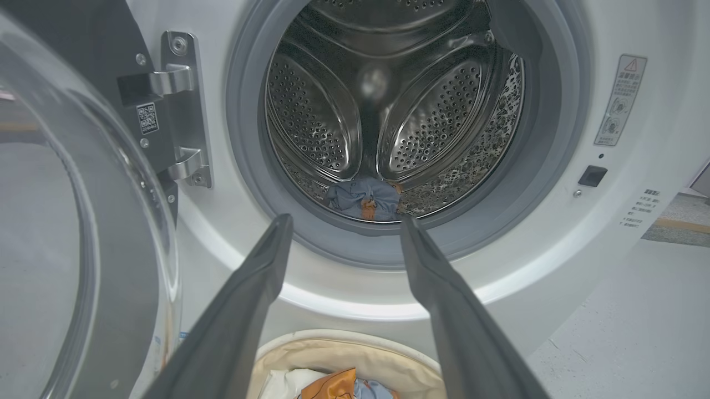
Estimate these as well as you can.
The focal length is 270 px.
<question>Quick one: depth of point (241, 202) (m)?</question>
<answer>Roughly 0.299 metres</answer>
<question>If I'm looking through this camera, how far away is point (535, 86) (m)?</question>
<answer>Roughly 0.265 metres</answer>
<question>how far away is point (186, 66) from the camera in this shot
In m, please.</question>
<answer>Roughly 0.221 metres</answer>
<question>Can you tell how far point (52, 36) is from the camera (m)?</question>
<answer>Roughly 0.120 metres</answer>
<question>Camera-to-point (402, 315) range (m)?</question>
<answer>Roughly 0.380 metres</answer>
